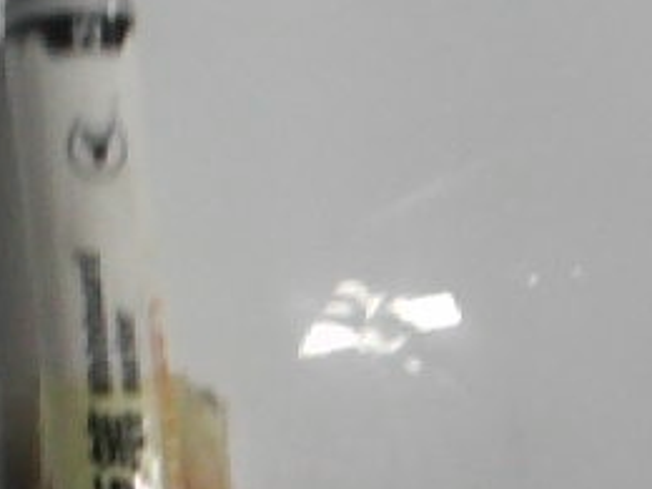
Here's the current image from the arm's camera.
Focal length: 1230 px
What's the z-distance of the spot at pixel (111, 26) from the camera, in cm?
13.7 centimeters.

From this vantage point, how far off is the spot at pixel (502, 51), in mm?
190 millimeters.

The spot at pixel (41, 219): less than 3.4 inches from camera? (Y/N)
N.

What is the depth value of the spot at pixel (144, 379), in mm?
137 millimeters.

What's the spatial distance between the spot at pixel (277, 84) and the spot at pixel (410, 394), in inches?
1.9 inches.

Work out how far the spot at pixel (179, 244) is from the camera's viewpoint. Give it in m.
0.162 meters.

